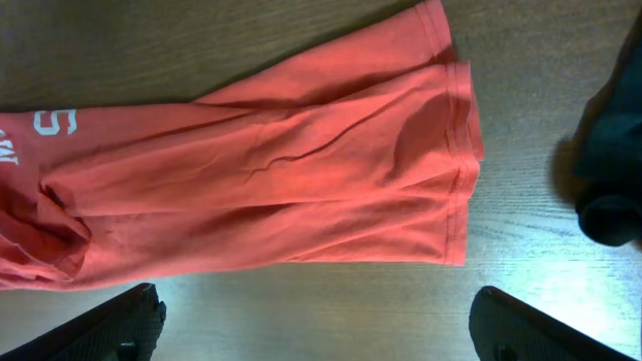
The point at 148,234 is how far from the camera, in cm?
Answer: 34.3
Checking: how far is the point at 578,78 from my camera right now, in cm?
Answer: 22.5
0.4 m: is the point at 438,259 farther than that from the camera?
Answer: no
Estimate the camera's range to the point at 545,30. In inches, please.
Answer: 8.7
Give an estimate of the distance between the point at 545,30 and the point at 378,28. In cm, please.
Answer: 10.9
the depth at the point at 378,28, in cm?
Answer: 23.3
